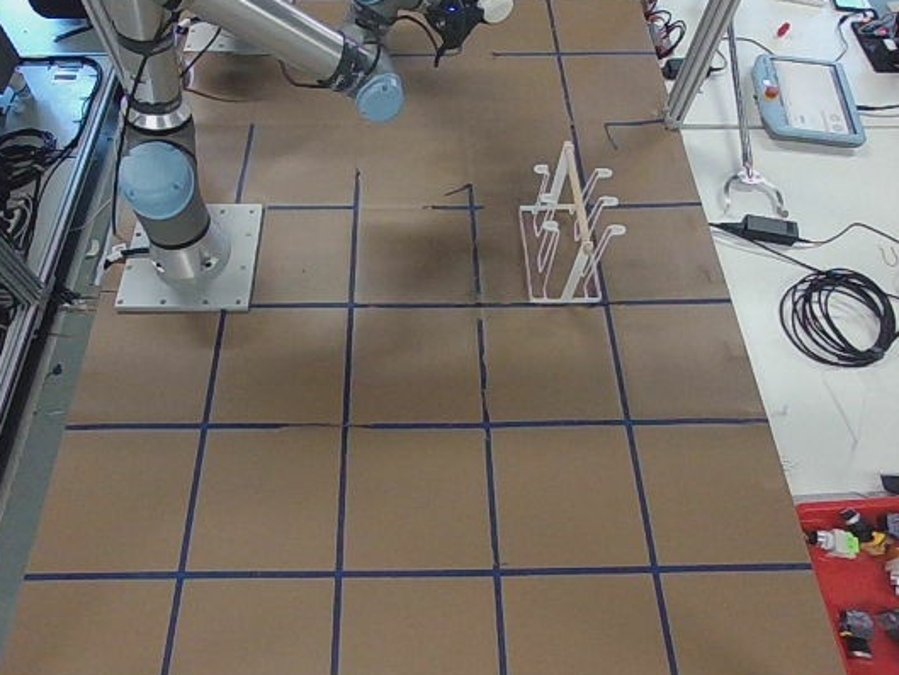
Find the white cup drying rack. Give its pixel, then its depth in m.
(580, 245), 1.027 m
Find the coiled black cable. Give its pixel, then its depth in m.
(836, 315), 1.241 m
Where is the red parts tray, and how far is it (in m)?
(886, 563), 1.000 m
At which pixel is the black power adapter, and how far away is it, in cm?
(777, 230), 133.9 cm
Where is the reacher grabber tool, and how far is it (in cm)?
(748, 177), 141.2 cm
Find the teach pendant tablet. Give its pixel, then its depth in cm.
(811, 101), 152.4 cm
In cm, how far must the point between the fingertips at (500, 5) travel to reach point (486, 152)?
29.8
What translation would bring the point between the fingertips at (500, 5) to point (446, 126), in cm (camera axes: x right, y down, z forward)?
-8.7, 14.0, 25.2
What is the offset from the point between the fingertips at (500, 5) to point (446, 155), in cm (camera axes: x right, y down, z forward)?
-8.9, 21.8, 20.7
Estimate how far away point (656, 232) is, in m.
1.26
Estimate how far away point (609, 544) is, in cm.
96.1
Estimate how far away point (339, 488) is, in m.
1.01
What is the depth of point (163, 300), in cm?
117.6
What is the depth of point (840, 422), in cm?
113.7
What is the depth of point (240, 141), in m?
1.40
